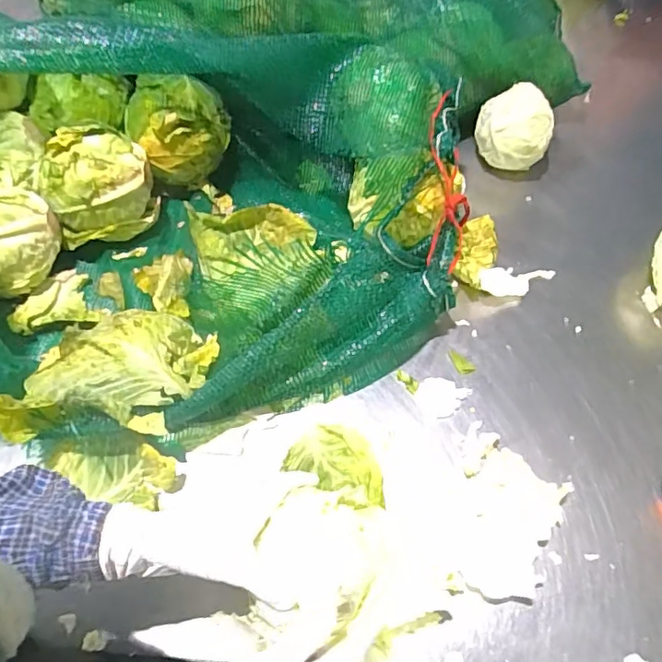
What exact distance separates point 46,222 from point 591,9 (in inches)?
39.12

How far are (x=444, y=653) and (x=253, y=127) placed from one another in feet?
2.238

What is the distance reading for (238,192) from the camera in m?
0.773

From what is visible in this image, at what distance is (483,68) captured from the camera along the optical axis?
29.80 inches

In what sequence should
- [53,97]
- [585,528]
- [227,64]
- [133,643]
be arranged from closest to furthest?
[133,643], [585,528], [227,64], [53,97]

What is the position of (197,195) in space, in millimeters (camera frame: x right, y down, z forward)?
(-188, -192, 777)

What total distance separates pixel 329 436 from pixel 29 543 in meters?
0.305

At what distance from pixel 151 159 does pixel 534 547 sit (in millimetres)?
643

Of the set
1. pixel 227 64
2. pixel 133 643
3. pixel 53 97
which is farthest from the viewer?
pixel 53 97

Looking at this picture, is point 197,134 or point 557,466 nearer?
point 557,466

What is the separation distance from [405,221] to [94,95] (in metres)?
0.435

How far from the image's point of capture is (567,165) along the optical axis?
2.710 feet

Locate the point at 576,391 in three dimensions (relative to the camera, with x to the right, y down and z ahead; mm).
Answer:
(289, 71, 648)

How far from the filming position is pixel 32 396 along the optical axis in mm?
539

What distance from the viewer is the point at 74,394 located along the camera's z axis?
1.745 ft

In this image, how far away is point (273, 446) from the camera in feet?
2.024

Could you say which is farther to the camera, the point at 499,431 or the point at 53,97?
the point at 53,97

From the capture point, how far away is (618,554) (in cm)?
56.3

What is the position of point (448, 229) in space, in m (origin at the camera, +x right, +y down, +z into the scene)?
(0.144, -0.125, 0.675)

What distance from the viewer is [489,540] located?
0.553 metres

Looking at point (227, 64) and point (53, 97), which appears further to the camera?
point (53, 97)

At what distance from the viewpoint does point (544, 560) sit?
55.8cm

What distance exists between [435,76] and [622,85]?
561 mm
